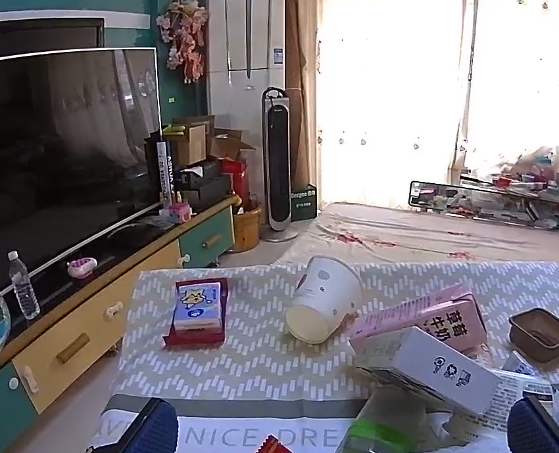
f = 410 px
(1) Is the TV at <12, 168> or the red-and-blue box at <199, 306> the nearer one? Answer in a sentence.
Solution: Between the TV at <12, 168> and the red-and-blue box at <199, 306>, the one more in the foreground is the red-and-blue box.
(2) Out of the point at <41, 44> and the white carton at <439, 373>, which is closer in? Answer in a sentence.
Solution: In the comparison between the point at <41, 44> and the white carton at <439, 373>, the closer to the camera is the white carton at <439, 373>.
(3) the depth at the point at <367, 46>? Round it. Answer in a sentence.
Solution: The z-distance from the camera to the point at <367, 46> is 2.7 m.
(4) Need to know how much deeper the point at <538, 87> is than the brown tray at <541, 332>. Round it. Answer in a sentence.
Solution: The depth of the point at <538, 87> exceeds that of the brown tray at <541, 332> by 1.9 m.
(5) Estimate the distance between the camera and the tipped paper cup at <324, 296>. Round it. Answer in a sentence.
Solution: The range from the camera to the tipped paper cup at <324, 296> is 0.4 m.
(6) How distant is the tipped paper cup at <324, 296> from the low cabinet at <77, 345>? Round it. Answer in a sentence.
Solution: distance from the low cabinet at <77, 345> to the tipped paper cup at <324, 296> is roughly 1.2 m
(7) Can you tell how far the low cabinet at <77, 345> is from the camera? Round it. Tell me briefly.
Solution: The low cabinet at <77, 345> sits 1.3 m from the camera.
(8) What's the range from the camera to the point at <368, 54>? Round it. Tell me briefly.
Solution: The depth of the point at <368, 54> is 2.7 m.
